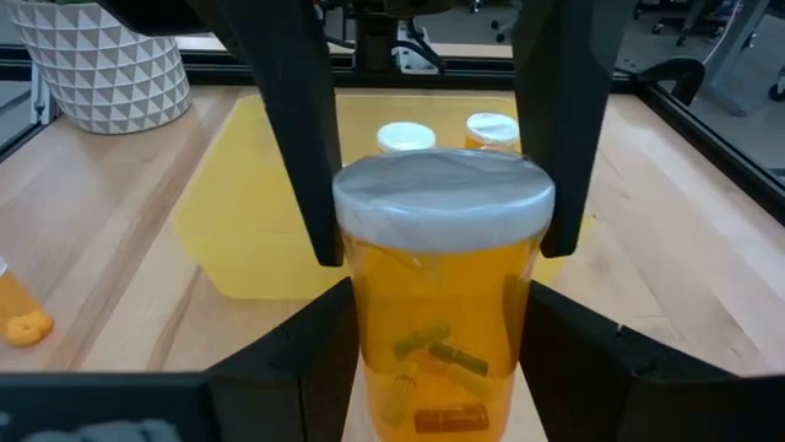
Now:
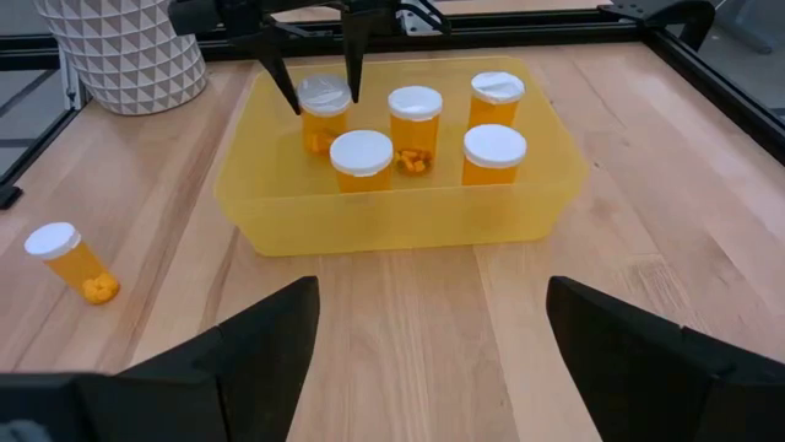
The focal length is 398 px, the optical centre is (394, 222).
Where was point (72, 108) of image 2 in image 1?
[39, 123]
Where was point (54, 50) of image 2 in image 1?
[29, 62]
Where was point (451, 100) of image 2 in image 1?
[445, 138]
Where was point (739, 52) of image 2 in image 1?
[715, 113]
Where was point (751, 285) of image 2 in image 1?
[766, 358]
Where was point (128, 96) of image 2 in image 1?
[100, 113]
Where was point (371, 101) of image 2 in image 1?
[359, 135]
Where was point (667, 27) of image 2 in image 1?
[660, 83]
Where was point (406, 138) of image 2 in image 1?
hidden
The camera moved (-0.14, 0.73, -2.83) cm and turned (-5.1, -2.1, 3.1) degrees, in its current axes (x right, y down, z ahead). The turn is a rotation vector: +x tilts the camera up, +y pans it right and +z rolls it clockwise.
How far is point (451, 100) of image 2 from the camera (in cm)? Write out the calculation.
Match in image 1: (445, 138)
Lens distortion: small
Without the rotation = (445, 138) rotated by (5.1, 2.1, -3.1) degrees = (456, 97)
Disparity in x = 456 − 451 = 5 px, too small to triangulate
Depth ≈ 39.3 cm
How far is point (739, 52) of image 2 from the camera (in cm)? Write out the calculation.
Match in image 1: (715, 113)
Lens distortion: small
Without the rotation = (715, 113) rotated by (5.1, 2.1, -3.1) degrees = (743, 51)
Disparity in x = 743 − 739 = 4 px, too small to triangulate
Depth ≈ 232.9 cm
